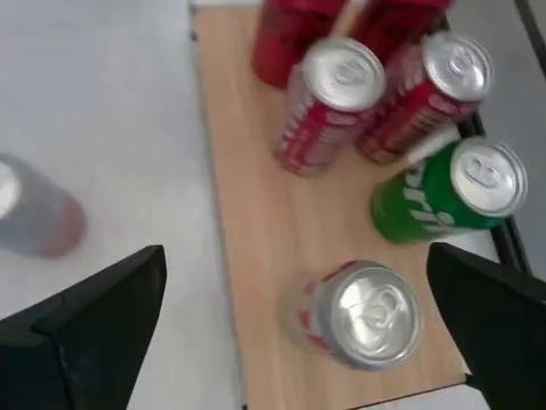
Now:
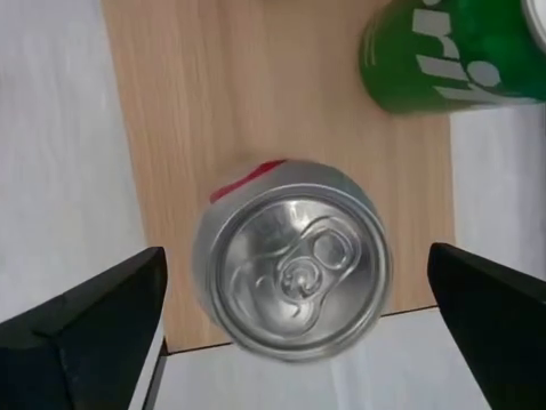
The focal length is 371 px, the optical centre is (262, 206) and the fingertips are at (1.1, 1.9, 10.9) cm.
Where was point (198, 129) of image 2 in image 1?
[273, 259]
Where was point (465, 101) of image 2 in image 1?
[438, 232]
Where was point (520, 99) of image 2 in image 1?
[465, 229]
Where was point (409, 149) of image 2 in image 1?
[409, 264]
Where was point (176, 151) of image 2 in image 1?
[259, 276]
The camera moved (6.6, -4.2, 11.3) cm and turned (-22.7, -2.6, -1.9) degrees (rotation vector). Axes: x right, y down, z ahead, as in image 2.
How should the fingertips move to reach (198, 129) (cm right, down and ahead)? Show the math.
Same point in image 1: (273, 259)
Lens distortion: small
With the camera's turn undone = (273, 259) rotated by (22.7, 2.6, 1.9) degrees = (291, 110)
Parallax in x = 291 − 198 = 93 px
Pixels from centre = 291 − 262 = 29 px
Depth = (focal length × move right − pixels from centre × move ahead) ÷ parallax = (371 × 6.6 − 29 × 11.3) ÷ 93 = (2448.6 − 327.7) ÷ 93 = 2120.9 ÷ 93 = 22.8 cm
Right of the camera = (x − centre x) × depth ÷ focal length = (198 − 262) × 22.8 ÷ 371 = -3.9 cm
Down from the camera = (y − centre y) × depth ÷ focal length = (129 − 206) × 22.8 ÷ 371 = -4.7 cm
Offset = (right, down, depth) − fingertips = (-3.9, -4.7, 22.8) − (1.1, 1.9, 10.9) = (-5.0, -6.6, 11.9) cm
Is that point where the fingertips would close? no
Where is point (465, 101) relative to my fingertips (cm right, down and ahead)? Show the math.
Same point in image 1: (438, 232)
Lens distortion: small, but the point shifts too little to triangulate reliably
Depth ≈ 15.9 cm
Right of the camera = (x − centre x) × depth ÷ focal length = (465 − 262) × 15.9 ÷ 371 = 8.7 cm
Down from the camera = (y − centre y) × depth ÷ focal length = (101 − 206) × 15.9 ÷ 371 = -4.5 cm
Offset = (right, down, depth) − fingertips = (8.7, -4.5, 15.9) − (1.1, 1.9, 10.9) = (7.6, -6.4, 5.0) cm
Is that point where the fingertips would close? no
